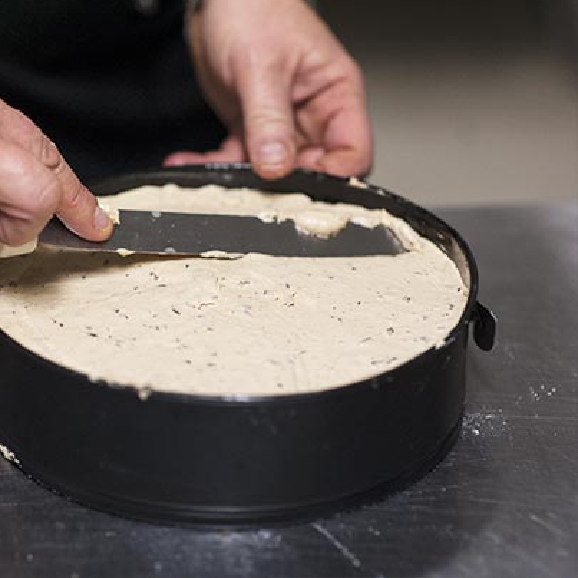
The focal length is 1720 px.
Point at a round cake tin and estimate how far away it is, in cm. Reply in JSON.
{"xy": [234, 432], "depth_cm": 72.7}
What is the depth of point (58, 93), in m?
1.082
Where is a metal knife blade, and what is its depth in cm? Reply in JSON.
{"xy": [223, 238], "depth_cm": 86.7}
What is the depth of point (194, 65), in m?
1.153
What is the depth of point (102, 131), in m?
1.131
